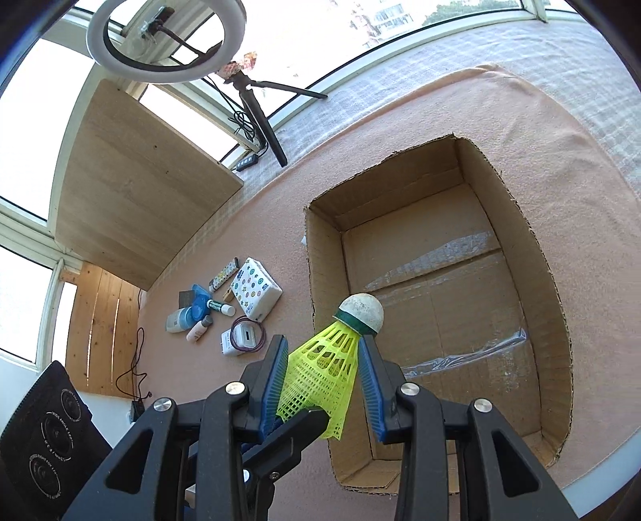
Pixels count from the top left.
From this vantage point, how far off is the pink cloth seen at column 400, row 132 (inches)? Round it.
11 in

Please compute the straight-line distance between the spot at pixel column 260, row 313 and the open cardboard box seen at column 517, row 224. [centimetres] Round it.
28 cm

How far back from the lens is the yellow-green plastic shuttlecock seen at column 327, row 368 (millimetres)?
120 mm

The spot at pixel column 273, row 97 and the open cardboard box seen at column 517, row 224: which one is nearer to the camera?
the open cardboard box seen at column 517, row 224

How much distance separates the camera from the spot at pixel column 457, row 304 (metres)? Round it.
0.18 m

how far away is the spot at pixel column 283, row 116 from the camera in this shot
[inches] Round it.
18 in

